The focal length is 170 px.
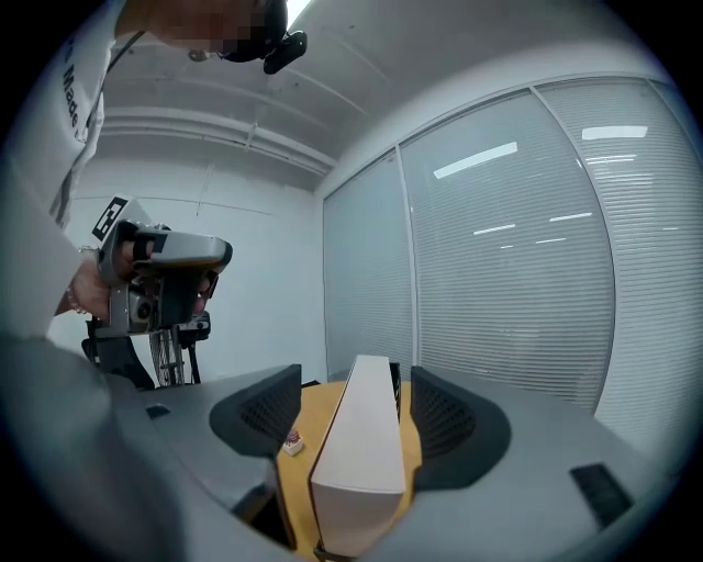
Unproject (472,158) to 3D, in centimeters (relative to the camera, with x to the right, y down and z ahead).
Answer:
(71.4, -73.4, 73.2)

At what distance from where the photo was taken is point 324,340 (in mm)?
1881

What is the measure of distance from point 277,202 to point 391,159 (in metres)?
1.414

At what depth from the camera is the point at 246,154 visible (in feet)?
5.240

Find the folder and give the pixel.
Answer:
[359,439]

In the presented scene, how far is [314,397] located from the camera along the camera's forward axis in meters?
0.653

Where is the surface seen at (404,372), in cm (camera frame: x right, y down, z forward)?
(36.6, 66.0, 107.5)

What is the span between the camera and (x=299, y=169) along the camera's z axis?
81.17 inches

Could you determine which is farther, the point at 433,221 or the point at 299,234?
the point at 299,234

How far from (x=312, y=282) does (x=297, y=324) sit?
1.758 feet

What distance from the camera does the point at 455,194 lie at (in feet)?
2.757

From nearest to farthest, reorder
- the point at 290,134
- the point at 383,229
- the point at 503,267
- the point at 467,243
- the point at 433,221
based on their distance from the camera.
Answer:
the point at 503,267, the point at 467,243, the point at 433,221, the point at 383,229, the point at 290,134

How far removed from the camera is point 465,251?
32.06 inches

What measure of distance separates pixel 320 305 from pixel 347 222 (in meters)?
1.000

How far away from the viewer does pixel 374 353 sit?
1.295 meters

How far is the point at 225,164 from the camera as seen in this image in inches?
56.54

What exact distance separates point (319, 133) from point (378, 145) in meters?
1.433

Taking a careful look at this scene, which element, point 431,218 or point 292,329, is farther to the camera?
point 292,329
